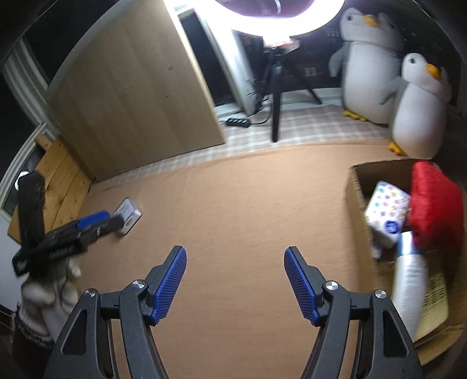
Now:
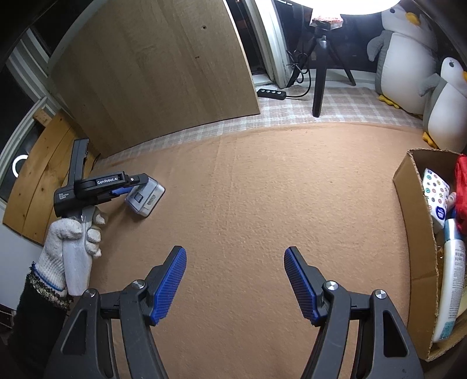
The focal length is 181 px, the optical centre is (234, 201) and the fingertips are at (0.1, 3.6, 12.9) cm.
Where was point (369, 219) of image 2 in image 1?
[311, 238]
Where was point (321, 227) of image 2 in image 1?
[262, 246]
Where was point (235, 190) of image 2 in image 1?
[196, 214]
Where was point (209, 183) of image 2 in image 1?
[177, 208]
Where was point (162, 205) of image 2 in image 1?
[139, 226]
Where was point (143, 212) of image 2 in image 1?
[122, 231]
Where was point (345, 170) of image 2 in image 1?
[292, 193]
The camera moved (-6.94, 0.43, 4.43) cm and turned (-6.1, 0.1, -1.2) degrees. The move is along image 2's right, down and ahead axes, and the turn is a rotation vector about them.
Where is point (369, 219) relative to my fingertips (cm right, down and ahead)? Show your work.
In image 1: (311, 238)
Lens distortion: too large to triangulate
Depth ≈ 18.2 cm
Right of the camera ≈ 17.2 cm
Down from the camera ≈ 2.2 cm
Offset = (right, down, depth) - fingertips = (17.2, 2.2, 18.2) - (0.1, 3.6, 12.9) = (17.1, -1.4, 5.3) cm
Between the fingers? no
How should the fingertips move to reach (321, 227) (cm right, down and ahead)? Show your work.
In image 1: (262, 246)
Lens distortion: too large to triangulate
Depth ≈ 20.1 cm
Right of the camera ≈ 10.6 cm
Down from the camera ≈ 3.2 cm
Offset = (right, down, depth) - fingertips = (10.6, 3.2, 20.1) - (0.1, 3.6, 12.9) = (10.5, -0.4, 7.2) cm
Between the fingers? no
